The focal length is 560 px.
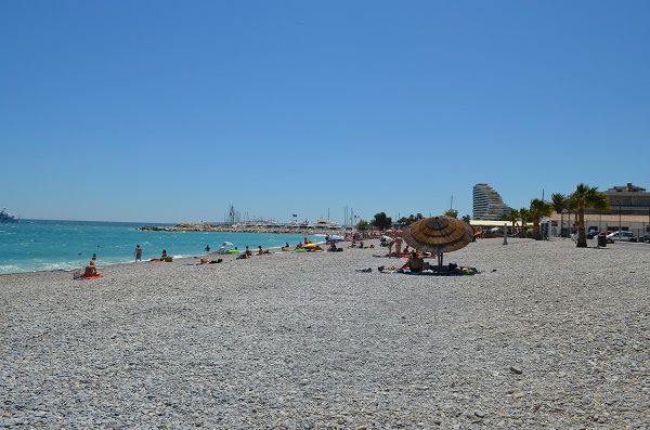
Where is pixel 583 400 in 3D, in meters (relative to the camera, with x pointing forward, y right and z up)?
(5.78, 2.66, -1.90)

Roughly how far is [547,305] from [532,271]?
818cm

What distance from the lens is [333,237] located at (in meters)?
53.3

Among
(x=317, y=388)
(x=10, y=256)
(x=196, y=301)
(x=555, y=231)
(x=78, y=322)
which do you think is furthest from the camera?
(x=555, y=231)

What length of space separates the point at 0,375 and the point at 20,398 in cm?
119

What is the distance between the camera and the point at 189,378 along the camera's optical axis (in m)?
6.96

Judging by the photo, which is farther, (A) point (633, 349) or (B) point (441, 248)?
(B) point (441, 248)

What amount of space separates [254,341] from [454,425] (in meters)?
4.25

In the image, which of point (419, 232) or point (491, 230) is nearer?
point (419, 232)

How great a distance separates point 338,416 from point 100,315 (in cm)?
766

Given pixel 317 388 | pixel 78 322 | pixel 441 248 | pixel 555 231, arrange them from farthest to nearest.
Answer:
pixel 555 231 → pixel 441 248 → pixel 78 322 → pixel 317 388

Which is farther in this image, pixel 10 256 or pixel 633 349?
pixel 10 256

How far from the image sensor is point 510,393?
6129 mm

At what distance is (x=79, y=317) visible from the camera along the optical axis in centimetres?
1140

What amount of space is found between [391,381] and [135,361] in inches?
141

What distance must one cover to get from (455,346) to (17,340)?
7095 mm

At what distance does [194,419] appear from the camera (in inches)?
221

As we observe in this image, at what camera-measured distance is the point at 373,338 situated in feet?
29.6

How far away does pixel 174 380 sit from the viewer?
6.87m

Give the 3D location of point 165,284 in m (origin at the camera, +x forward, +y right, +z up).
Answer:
(17.92, -5.10, -2.21)

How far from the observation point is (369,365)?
742 cm

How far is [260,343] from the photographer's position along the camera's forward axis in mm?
8719

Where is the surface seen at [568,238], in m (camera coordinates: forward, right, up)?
(51.38, 22.24, -2.18)
